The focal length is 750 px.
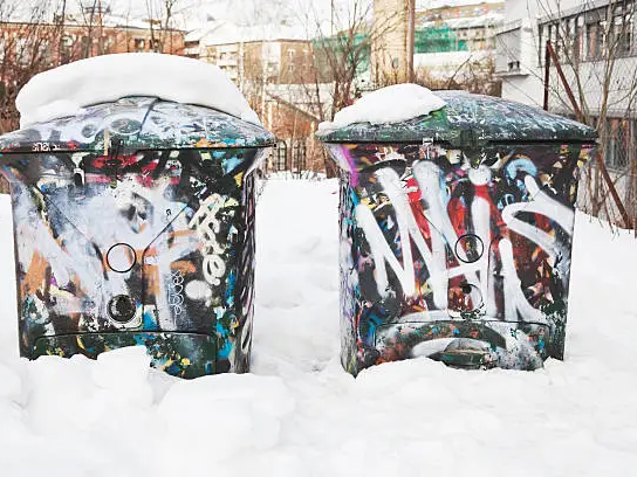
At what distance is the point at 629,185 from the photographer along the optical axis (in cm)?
745

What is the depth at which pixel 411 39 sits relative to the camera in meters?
11.9

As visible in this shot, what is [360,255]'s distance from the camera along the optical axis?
3.21 metres

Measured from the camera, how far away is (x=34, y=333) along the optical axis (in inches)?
117

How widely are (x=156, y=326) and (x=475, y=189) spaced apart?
142 centimetres

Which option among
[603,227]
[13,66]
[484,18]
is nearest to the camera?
[603,227]

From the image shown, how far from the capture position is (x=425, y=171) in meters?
3.11

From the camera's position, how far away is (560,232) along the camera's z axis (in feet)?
10.5

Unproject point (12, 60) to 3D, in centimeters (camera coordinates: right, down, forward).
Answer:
(-433, -253, 1063)

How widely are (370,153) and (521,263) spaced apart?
0.80 metres

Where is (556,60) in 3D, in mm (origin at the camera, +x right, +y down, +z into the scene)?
(2393, -1793, 7516)

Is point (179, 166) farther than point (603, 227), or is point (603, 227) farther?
point (603, 227)

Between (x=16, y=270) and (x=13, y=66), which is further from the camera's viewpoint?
(x=13, y=66)

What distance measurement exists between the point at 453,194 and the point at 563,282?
636 millimetres

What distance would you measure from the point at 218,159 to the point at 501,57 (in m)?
29.9

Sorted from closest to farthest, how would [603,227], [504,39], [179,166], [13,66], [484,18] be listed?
[179,166], [603,227], [13,66], [504,39], [484,18]

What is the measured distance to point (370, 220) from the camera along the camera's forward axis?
317 centimetres

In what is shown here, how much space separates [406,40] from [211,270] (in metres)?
10.4

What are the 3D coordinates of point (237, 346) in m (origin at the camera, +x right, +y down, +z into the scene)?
(-0.34, 0.45, 3.11)

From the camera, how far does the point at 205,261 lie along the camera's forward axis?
2.96 metres

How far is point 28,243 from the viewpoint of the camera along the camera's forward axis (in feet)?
9.58

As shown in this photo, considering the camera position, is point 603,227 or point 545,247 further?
point 603,227

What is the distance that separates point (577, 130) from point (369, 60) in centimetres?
1191
